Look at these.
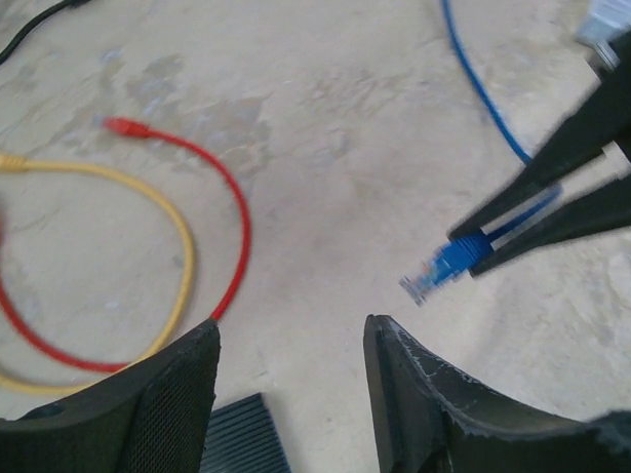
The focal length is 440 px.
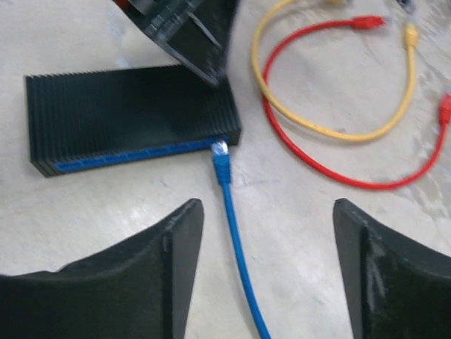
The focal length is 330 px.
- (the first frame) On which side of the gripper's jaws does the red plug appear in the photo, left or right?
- left
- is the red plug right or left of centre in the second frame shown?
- right
